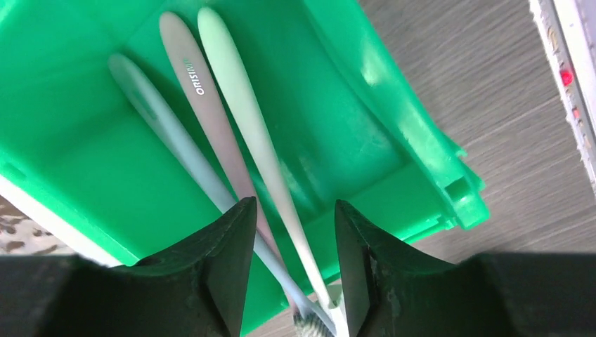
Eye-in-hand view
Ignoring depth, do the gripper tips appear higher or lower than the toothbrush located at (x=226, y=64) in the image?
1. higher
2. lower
2
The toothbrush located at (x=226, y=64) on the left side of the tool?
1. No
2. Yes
2
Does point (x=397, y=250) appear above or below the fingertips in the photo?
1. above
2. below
2
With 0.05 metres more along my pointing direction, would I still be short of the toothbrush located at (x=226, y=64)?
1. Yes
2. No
2
